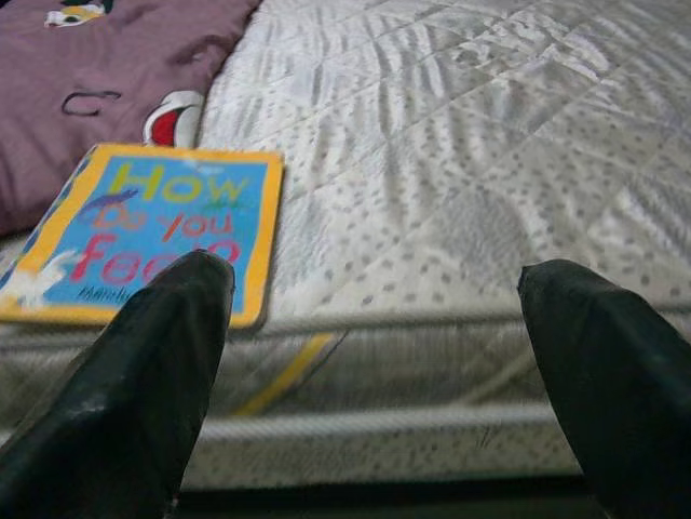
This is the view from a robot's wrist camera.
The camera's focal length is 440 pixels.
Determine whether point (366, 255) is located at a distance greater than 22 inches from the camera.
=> no
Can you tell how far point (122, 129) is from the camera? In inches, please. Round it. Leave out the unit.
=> 16
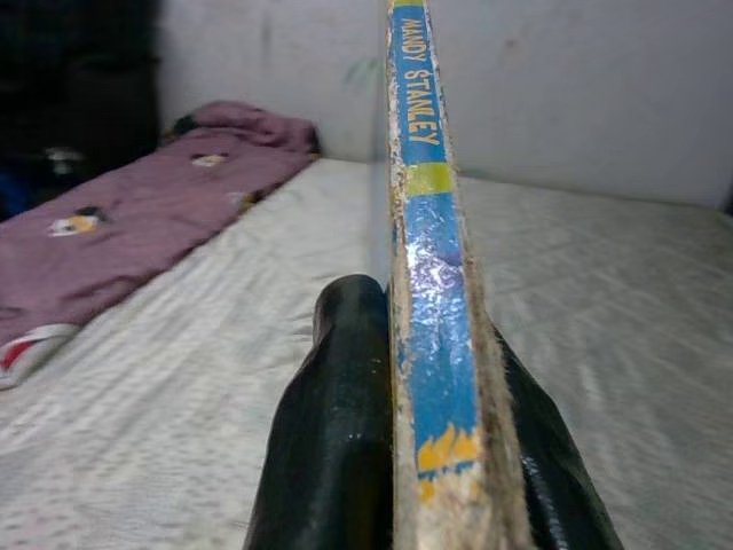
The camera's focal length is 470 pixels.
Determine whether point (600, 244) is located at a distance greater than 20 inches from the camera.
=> yes
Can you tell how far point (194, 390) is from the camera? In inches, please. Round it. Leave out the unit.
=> 23
